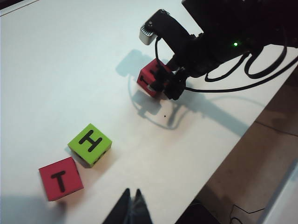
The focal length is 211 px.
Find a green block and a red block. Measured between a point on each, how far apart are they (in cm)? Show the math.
Green block: pixel (89, 144), depth: about 35.4 cm
Red block: pixel (61, 178), depth: about 32.5 cm
Offset in the image plane: about 5.9 cm
Depth offset = 35.4 - 32.5 = 2.9 cm
Straight-line distance = sqrt(offset in the image plane^2 + depth offset^2) = sqrt(5.9^2 + 2.9^2) = 6.6 cm
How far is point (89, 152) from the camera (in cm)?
34.9
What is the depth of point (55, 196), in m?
0.315
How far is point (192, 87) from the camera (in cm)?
50.5
